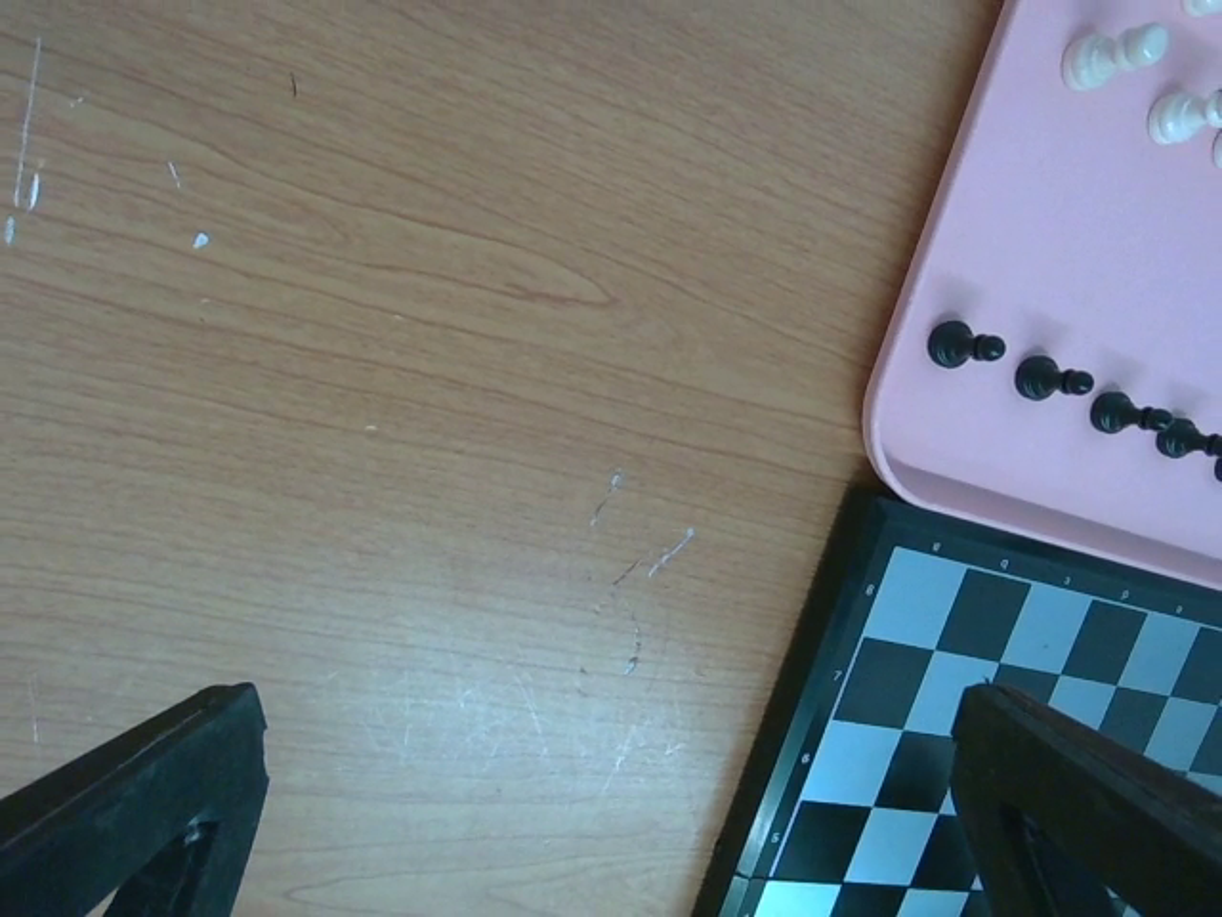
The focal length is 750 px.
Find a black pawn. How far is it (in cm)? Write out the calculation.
Pixel: (951, 342)
Endpoints: (928, 348), (997, 336)
Span in the image = √((997 − 928)² + (348 − 336)²) = 70 px
True span ≈ 2.2 cm
Distance = focal length × true span / span in the image = 750 × 2.2 / 70 = 23.6 cm
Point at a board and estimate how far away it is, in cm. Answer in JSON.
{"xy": [927, 606], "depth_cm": 25.6}
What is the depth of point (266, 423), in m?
0.199
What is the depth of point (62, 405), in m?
0.184
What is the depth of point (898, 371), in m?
0.247
